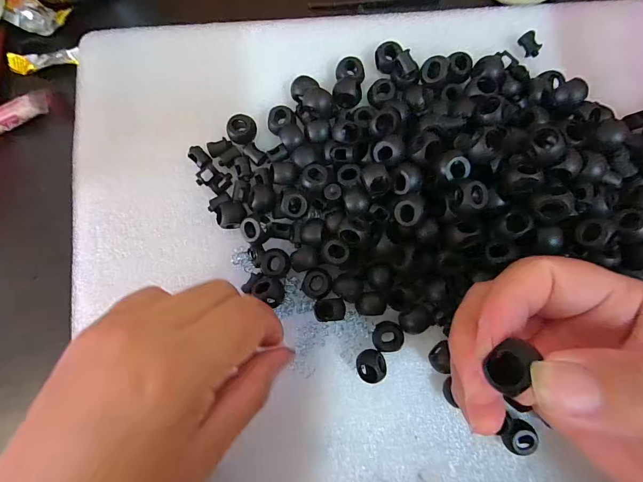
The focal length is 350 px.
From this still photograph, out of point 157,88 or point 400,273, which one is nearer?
point 400,273

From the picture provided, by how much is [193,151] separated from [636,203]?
247 mm

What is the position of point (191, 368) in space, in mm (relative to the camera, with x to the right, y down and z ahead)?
(-46, 45, 123)

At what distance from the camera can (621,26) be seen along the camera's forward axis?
224 millimetres

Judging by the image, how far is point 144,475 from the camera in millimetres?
116

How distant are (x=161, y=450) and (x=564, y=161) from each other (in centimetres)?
21.3

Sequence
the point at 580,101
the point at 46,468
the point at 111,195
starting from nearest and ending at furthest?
the point at 46,468, the point at 580,101, the point at 111,195

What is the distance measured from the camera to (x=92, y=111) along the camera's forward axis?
0.737ft

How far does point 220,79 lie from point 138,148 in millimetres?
69

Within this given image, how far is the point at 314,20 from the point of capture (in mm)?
229

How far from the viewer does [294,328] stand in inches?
8.00

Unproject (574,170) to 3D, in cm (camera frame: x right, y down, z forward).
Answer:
(12.6, -3.5, 17.2)

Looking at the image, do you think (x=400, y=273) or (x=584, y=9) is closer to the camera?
(x=400, y=273)

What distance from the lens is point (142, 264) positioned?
0.705ft

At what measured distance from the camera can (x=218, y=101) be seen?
225 mm

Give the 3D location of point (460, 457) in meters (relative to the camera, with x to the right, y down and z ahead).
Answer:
(0.080, 0.125, 0.200)

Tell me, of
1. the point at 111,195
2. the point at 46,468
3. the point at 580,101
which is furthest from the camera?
the point at 111,195

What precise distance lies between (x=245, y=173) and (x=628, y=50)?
0.257 m

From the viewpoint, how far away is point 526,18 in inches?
8.67

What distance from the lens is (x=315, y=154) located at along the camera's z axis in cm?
20.6

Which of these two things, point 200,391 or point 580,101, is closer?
point 200,391

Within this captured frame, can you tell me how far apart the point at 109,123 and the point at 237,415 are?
19.6 cm

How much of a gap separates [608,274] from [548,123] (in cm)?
9.7
